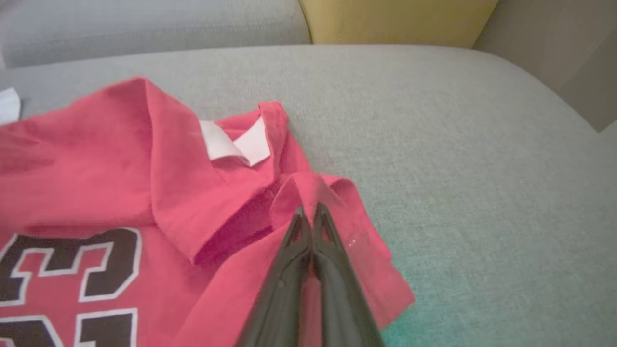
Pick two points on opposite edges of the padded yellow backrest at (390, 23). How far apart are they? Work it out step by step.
Real span: about 32.4 cm
Edge pixels: (308, 23), (484, 23)
Span in the image = 484 - 308 = 176 px
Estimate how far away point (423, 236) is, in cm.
15.1
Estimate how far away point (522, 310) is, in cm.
13.4
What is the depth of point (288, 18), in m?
0.437
